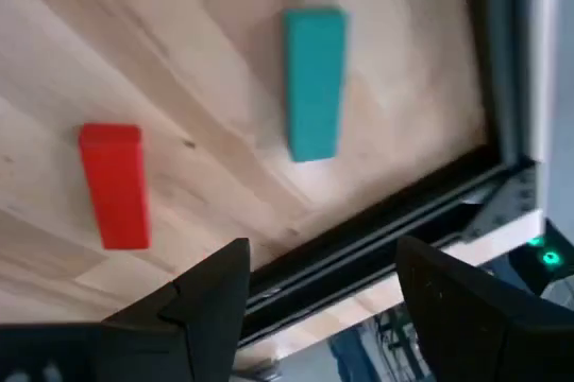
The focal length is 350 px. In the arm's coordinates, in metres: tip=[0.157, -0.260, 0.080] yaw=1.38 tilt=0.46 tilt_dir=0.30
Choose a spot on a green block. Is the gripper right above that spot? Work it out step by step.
Green block: pixel (313, 25)
Going straight down, the gripper lands at: (275, 109)
Error right in the picture ≈ 0.014 m
Error up in the picture ≈ 0.043 m
Picture right, in the arm's axes = (cos(yaw), sin(yaw)) = (cos(1.38), sin(1.38)) = (0.190, 0.982)
Picture up, in the arm's axes = (-sin(yaw), cos(yaw)) = (-0.982, 0.190)
Move = error right · picture right + error up · picture up = 0.014 · (0.190, 0.982) + 0.043 · (-0.982, 0.190) = (-0.040, 0.022) m
New position = tip + move = (0.157, -0.260) + (-0.040, 0.022) = (0.117, -0.238) m
Length of the move = √((-0.040)² + 0.022²) = 0.046 m
Lined up (within 0.02 m)? 0.046 ≥ 0.02, so no
